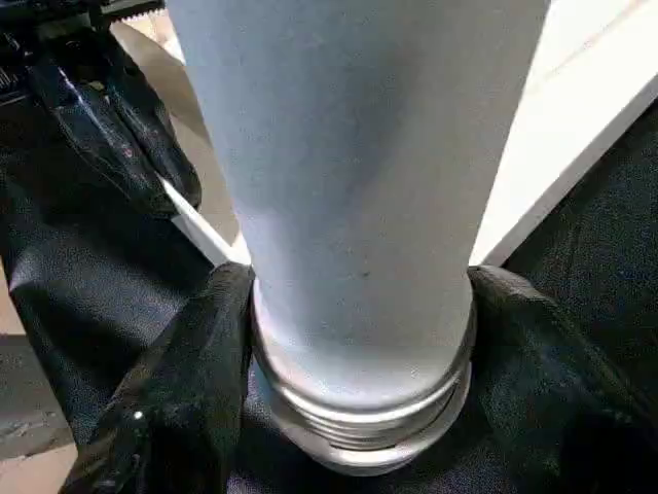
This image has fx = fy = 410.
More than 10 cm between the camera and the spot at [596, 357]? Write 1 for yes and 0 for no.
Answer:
0
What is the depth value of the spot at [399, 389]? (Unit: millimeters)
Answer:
Around 78 mm.
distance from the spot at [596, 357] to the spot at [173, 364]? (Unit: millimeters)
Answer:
I get 67 mm.
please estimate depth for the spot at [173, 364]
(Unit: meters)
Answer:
Its depth is about 0.063 m.
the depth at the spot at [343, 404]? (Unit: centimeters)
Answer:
It's 8.0 cm away.
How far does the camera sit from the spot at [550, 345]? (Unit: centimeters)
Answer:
Estimated at 6.8 cm.
